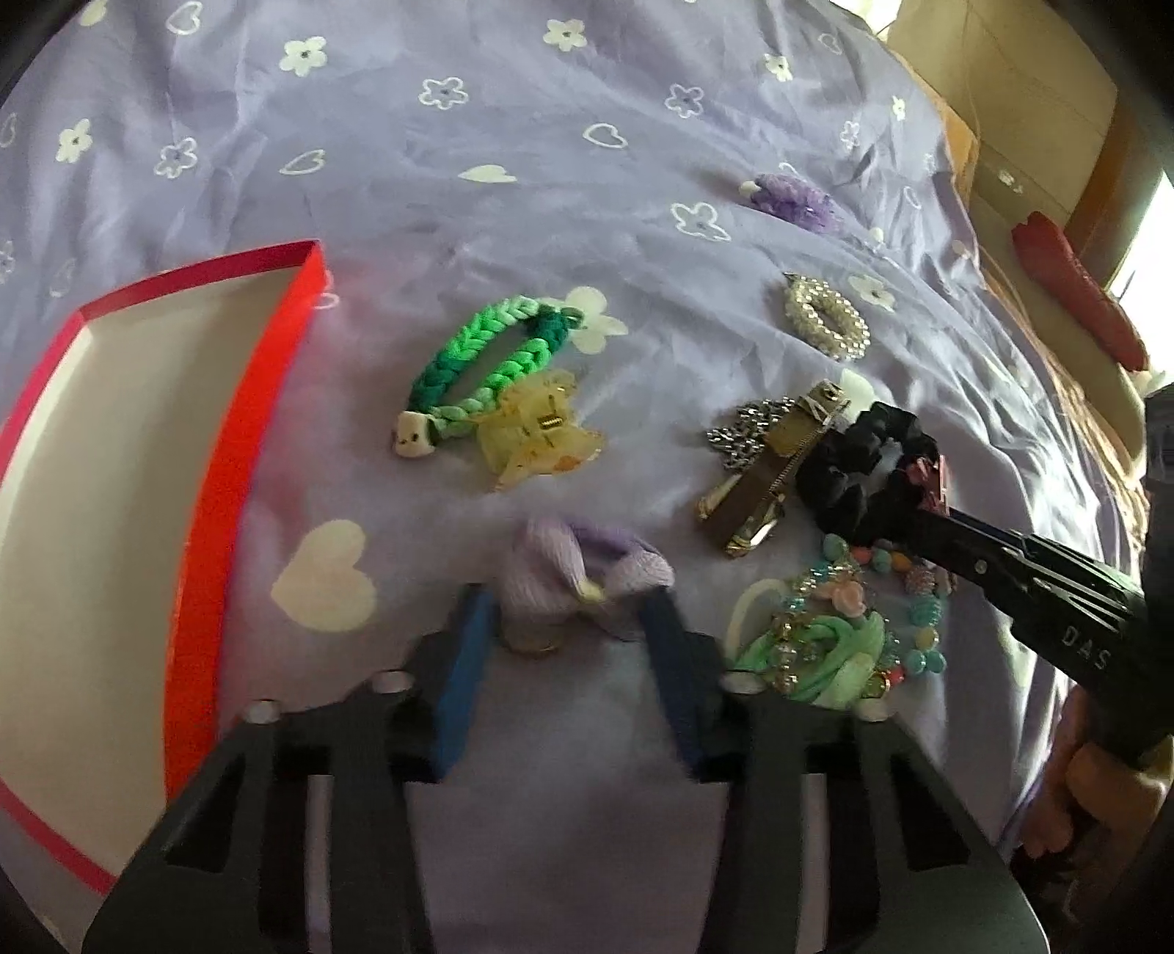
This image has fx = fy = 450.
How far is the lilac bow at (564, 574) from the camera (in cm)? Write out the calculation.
Real size ≈ 4.0 cm
Endpoints: (504, 565), (650, 589)
Apparent size = √((650 - 504)² + (589 - 565)²) = 148 px
Distance = focal length · real size / apparent size = 450 · 4.0 / 148 = 12.2 cm
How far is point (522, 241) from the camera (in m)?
0.213
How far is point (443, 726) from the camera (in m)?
0.070
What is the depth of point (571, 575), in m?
0.117
